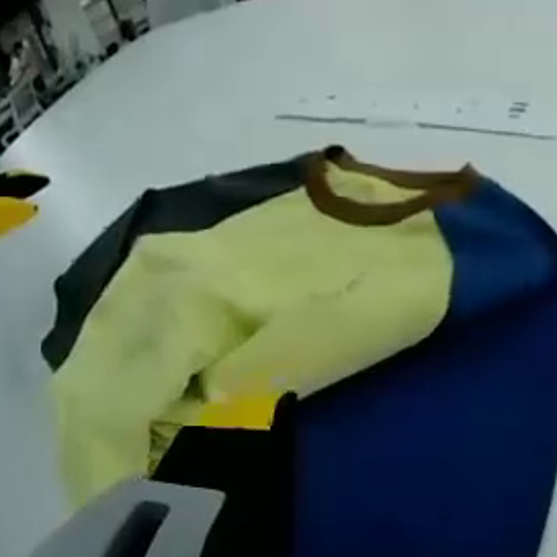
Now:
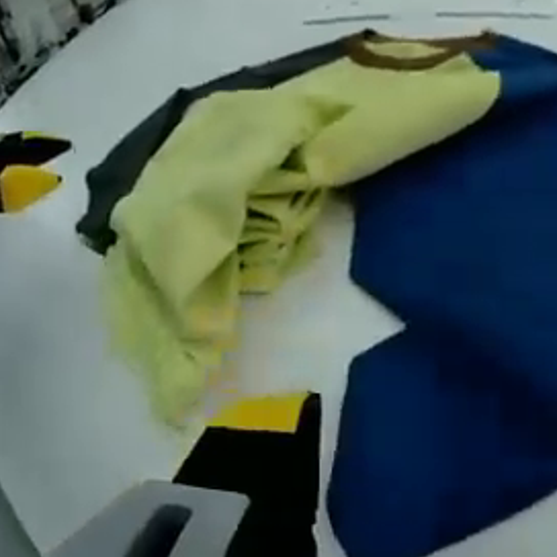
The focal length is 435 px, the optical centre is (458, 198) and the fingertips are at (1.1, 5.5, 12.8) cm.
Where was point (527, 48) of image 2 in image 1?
[506, 202]
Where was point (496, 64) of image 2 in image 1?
[460, 237]
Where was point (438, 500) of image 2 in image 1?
out of view
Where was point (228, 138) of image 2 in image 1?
[147, 328]
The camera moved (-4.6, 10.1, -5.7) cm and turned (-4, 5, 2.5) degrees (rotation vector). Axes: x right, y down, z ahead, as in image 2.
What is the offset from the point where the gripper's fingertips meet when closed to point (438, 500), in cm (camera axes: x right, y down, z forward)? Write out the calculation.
Match in image 1: out of view, so can't triangulate
Depth ~ 13.1 cm
Right of the camera ~ -0.7 cm
Down from the camera ~ 11.0 cm
From the fingertips = (right, down, depth) - fingertips = (-0.7, 11.0, 13.1) - (1.1, 5.5, 12.8) = (-1.8, 5.5, 0.3) cm
Is that point where the fingertips would close? no
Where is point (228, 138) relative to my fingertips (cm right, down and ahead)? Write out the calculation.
Match in image 1: (147, 328)
Lens distortion: too large to triangulate
Depth ~ 21.7 cm
Right of the camera ~ -12.8 cm
Down from the camera ~ -3.4 cm
From the fingertips = (right, down, depth) - fingertips = (-12.8, -3.4, 21.7) - (1.1, 5.5, 12.8) = (-13.9, -8.9, 8.9) cm
Is that point where the fingertips would close? no
